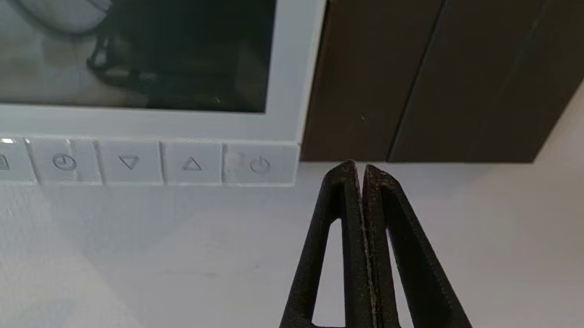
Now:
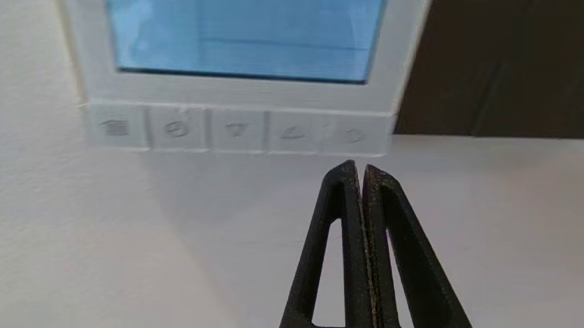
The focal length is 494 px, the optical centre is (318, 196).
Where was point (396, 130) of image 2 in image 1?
[303, 159]
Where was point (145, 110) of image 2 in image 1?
[26, 143]
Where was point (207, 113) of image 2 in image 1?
[95, 145]
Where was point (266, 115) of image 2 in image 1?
[161, 146]
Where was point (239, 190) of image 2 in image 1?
[152, 221]
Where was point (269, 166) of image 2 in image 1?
[182, 195]
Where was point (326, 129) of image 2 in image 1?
[227, 160]
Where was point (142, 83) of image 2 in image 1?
[17, 115]
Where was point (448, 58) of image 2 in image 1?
[354, 84]
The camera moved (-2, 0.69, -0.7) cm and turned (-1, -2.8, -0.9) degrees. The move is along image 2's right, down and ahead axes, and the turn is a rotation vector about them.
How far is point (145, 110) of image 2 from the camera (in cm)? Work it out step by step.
Match in image 1: (26, 143)
Lens distortion: small
With the camera's turn undone = (26, 143) rotated by (1, 2.8, 0.9) degrees = (58, 132)
Shift in x = 58 − 145 = -87 px
Pixels from centre = 58 − 318 = -260 px
Depth = (focal length × move right − pixels from centre × move ahead) ÷ shift = (494 × (-2) − (-260) × (-0.7)) ÷ (-87) = (-988 − 182) ÷ (-87) = -1170 ÷ (-87) = 13.4 cm
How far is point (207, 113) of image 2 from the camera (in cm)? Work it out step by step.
Match in image 1: (95, 145)
Lens distortion: small
With the camera's turn undone = (95, 145) rotated by (1, 2.8, 0.9) degrees = (124, 134)
Shift in x = 124 − 207 = -83 px
Pixels from centre = 124 − 318 = -194 px
Depth = (focal length × move right − pixels from centre × move ahead) ÷ shift = (494 × (-2) − (-194) × (-0.7)) ÷ (-83) = (-988 − 135.8) ÷ (-83) = -1123.8 ÷ (-83) = 13.5 cm
